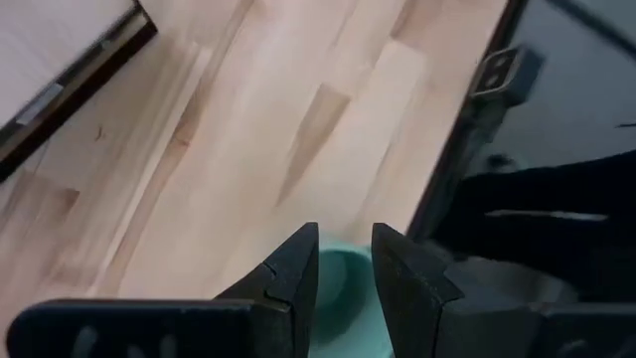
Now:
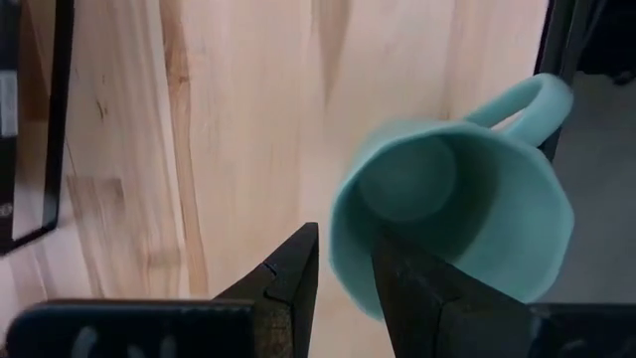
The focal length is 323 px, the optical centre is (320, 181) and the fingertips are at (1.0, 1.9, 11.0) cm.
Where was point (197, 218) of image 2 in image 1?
[133, 249]
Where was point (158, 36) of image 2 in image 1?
[181, 107]
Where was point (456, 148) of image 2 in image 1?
[348, 264]
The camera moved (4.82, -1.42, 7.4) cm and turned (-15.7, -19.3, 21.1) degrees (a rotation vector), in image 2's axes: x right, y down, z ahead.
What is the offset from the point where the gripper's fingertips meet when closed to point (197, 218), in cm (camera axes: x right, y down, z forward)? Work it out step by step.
Match in image 1: (133, 249)
Lens distortion: small
Without the rotation = (133, 249) rotated by (15.7, 19.3, -21.1) degrees = (277, 193)
Disparity in x = 277 - 197 = 80 px
Pixels from centre = 277 - 320 = -43 px
Depth = (focal length · move right - pixels from centre · move ahead) / disparity = (323 · 4.82 - (-43) · 7.4) / 80 = (1556.86 - (-318.2)) / 80 = 1875.06 / 80 = 23.4 cm
Right of the camera = (x - centre x) · depth / focal length = (197 - 320) · 23.4 / 323 = -8.9 cm
Down from the camera = (y - centre y) · depth / focal length = (218 - 181) · 23.4 / 323 = 2.7 cm
Offset = (right, down, depth) - fingertips = (-8.9, 2.7, 23.4) - (1.0, 1.9, 11.0) = (-9.9, 0.8, 12.4) cm
Would closing now pinch that exact spot? no
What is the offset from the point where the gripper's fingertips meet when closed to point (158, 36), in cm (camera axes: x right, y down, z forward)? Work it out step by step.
Match in image 1: (181, 107)
Lens distortion: small
Without the rotation = (181, 107) rotated by (15.7, 19.3, -21.1) degrees = (257, 56)
Disparity in x = 257 - 158 = 99 px
Pixels from centre = 257 - 320 = -63 px
Depth = (focal length · move right - pixels from centre · move ahead) / disparity = (323 · 4.82 - (-63) · 7.4) / 99 = (1556.86 - (-466.2)) / 99 = 2023.06 / 99 = 20.4 cm
Right of the camera ≈ -10.3 cm
Down from the camera ≈ -9.3 cm
Offset = (right, down, depth) - fingertips = (-10.3, -9.3, 20.4) - (1.0, 1.9, 11.0) = (-11.3, -11.2, 9.4) cm
Would closing now pinch that exact spot? no
